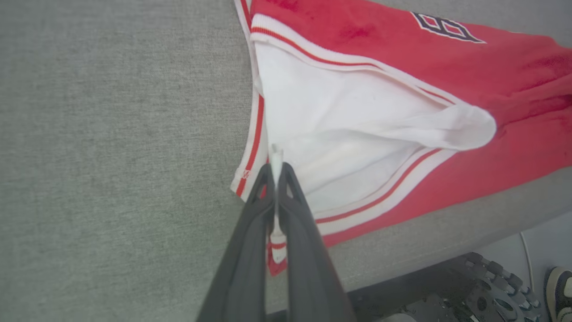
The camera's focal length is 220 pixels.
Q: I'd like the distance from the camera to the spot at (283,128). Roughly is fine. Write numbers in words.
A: fourteen centimetres
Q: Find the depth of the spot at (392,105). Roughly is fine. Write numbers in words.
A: sixteen centimetres
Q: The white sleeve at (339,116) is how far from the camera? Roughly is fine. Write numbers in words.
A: fifteen centimetres
